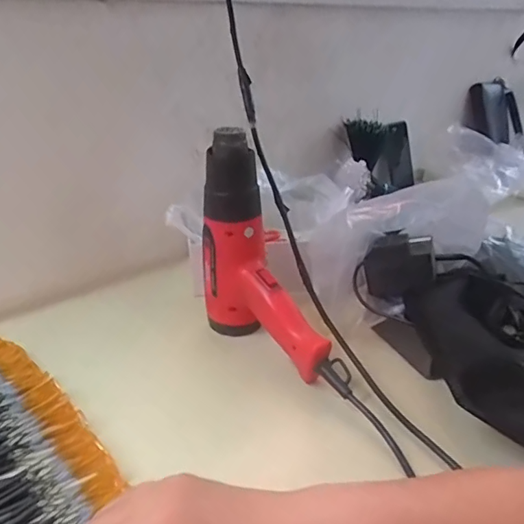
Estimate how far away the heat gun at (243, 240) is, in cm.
53.4
